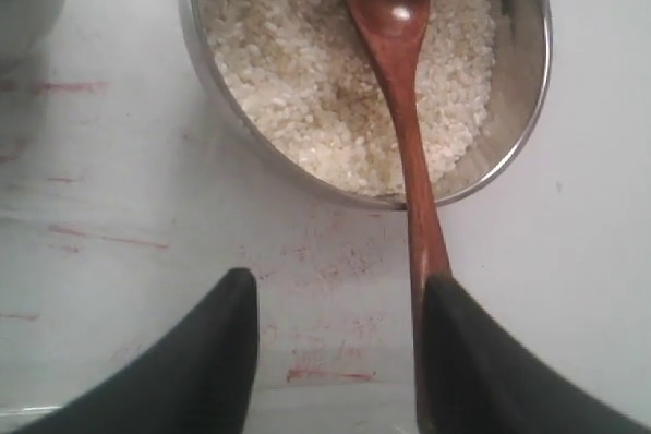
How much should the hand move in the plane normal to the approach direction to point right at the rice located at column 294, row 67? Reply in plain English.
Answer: Move the gripper 17 mm left and 44 mm up.
